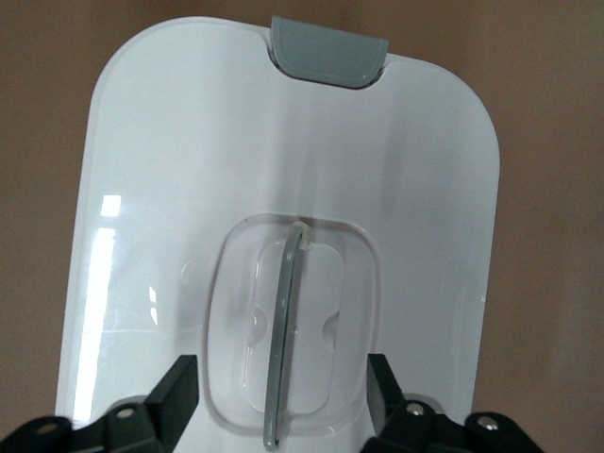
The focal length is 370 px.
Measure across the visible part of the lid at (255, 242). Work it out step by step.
True size ≈ 22.5 cm
Opposite edges: (75, 222), (488, 268)
Apparent size = √((488 - 75)² + (268 - 222)²) = 416 px
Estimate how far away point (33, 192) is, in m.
0.306
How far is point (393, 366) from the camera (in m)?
0.213
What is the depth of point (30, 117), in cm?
30.1
